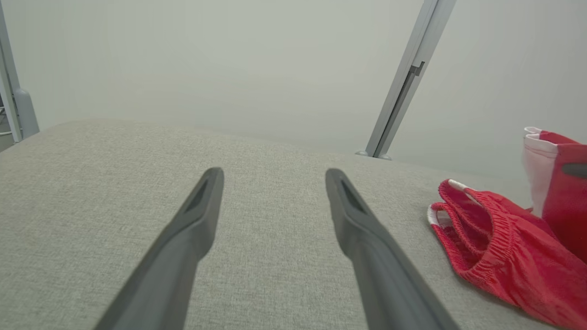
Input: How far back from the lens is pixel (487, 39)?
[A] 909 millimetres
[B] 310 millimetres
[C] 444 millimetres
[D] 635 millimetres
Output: [D]
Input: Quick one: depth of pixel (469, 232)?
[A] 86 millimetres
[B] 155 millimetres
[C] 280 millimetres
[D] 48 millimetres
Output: [C]
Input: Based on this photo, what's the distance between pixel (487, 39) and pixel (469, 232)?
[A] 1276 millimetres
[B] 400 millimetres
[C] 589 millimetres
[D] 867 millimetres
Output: [C]
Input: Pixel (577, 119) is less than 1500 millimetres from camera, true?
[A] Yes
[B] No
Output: [A]
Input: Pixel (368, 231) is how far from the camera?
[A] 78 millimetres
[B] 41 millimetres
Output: [A]
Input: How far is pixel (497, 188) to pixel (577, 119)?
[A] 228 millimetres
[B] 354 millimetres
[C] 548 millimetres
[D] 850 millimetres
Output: [C]
